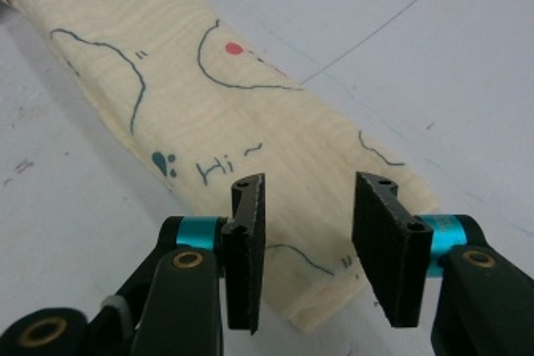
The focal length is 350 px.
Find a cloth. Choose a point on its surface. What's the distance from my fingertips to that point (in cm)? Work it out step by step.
Where the fingertips would meet: pixel (301, 210), depth: about 11.2 cm
Cloth: pixel (208, 113), depth: about 13.3 cm
Ahead = object depth - fingertip depth = 13.3 - 11.2 = 2.1 cm
Right of the fingertips: about -3.4 cm
Down from the fingertips: about -3.6 cm
Distance = sqrt(ahead^2 + right^2 + down^2) = sqrt(2.1^2 + (-3.4)^2 + (-3.6)^2) = 5.4 cm
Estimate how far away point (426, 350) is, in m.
0.113
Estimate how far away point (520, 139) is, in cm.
14.0
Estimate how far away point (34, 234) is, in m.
0.145
